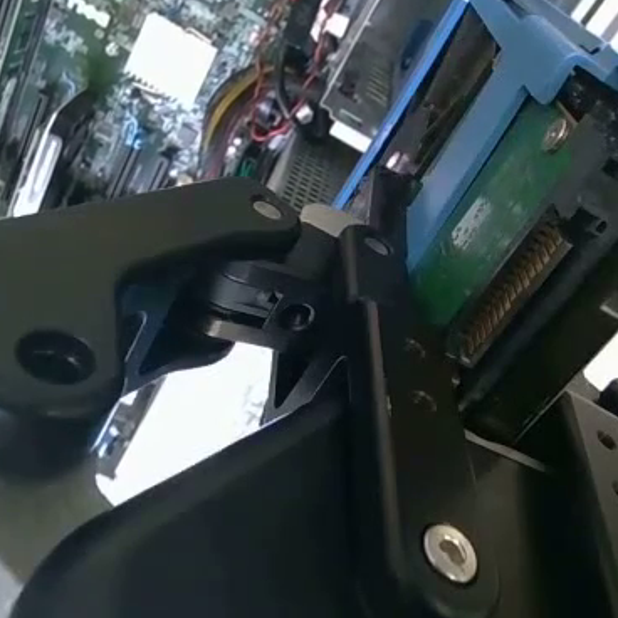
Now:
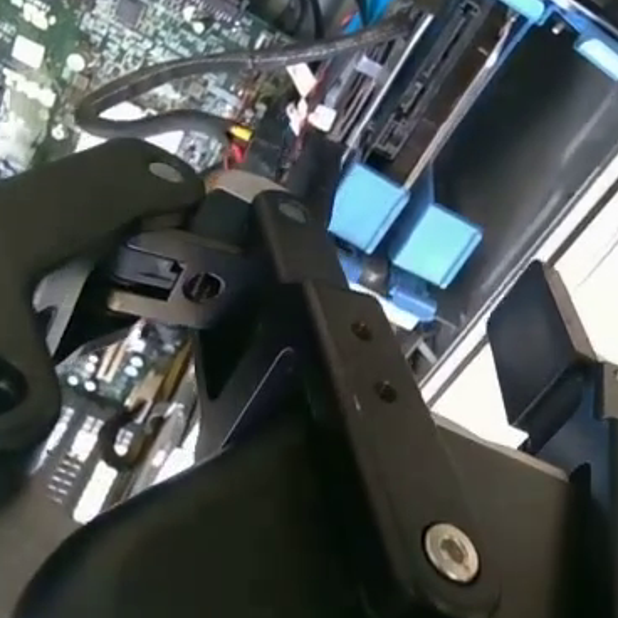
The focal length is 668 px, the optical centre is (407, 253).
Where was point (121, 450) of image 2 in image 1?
hidden
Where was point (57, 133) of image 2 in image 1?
[110, 50]
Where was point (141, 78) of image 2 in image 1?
out of view
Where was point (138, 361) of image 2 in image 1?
hidden
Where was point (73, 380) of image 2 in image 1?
hidden
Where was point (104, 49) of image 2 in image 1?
out of view
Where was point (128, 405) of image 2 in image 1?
hidden
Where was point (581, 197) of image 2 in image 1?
hidden
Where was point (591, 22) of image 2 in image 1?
out of view
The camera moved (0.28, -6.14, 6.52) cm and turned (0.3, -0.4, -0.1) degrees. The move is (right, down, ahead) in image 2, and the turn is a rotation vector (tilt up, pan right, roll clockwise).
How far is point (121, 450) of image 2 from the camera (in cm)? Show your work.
Match in image 1: hidden, so can't triangulate
Estimated depth ≈ 42.1 cm
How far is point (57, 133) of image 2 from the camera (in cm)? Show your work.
Match in image 1: (110, 50)
Lens distortion: small
Without the rotation = (110, 50) rotated by (-0.3, 0.4, 0.1) degrees = (116, 54)
Disparity in y = 54 - 133 = -79 px
Pixels from centre = 54 - 253 = -199 px
Depth = (focal length * move down - pixels from centre * move ahead) / disparity = (668 * (-6.14) - (-199) * 6.52) / (-79) = (-4101.52 - (-1297.48)) / (-79) = -2804.04 / (-79) = 35.5 cm
